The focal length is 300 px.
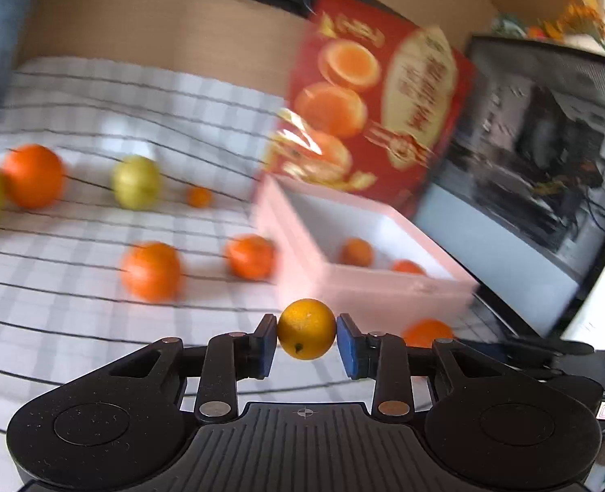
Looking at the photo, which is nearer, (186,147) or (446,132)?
(186,147)

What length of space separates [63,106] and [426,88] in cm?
51.4

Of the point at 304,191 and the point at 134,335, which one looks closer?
the point at 134,335

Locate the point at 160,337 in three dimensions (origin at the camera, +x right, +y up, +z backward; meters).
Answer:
(-0.096, -0.061, -0.182)

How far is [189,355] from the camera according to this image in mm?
88

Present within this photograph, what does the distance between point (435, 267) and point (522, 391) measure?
1.020ft

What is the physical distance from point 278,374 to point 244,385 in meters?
0.03

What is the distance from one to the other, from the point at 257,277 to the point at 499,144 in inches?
15.88

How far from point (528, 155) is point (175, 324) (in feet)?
1.60

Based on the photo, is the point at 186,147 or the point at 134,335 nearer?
the point at 134,335

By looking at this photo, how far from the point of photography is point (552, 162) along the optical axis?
0.34 metres

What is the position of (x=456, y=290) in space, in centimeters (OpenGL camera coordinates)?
(15.6, -4.5, -27.8)

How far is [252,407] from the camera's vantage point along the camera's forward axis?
0.198 feet

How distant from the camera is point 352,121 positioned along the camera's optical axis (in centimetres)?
38.2

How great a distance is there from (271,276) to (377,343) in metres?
0.19

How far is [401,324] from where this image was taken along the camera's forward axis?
271 millimetres

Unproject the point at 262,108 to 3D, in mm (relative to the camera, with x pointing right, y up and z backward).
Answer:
(-62, 210, -429)

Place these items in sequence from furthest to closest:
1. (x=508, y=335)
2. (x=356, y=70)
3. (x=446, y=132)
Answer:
(x=446, y=132) > (x=356, y=70) > (x=508, y=335)

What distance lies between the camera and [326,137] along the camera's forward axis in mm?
390

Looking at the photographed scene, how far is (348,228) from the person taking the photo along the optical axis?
43.1 cm

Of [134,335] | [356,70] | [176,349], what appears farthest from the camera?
[356,70]

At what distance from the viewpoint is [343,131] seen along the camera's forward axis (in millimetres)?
387

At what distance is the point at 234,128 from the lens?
431 millimetres
